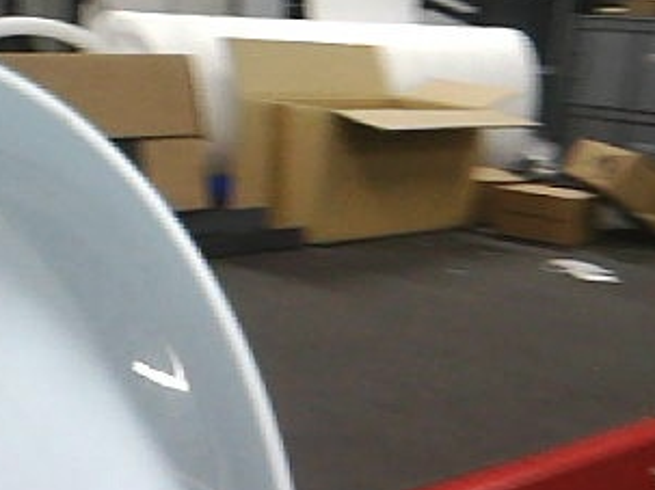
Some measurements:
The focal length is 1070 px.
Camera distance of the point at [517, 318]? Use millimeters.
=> 1578 millimeters, roughly.
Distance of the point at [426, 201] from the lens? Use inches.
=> 82.6 inches or so.
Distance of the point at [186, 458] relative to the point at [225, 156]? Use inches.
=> Around 68.4 inches.
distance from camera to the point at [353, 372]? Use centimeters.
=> Its depth is about 130.6 centimeters.
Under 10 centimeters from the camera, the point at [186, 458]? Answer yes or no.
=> no
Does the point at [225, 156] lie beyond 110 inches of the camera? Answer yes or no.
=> no
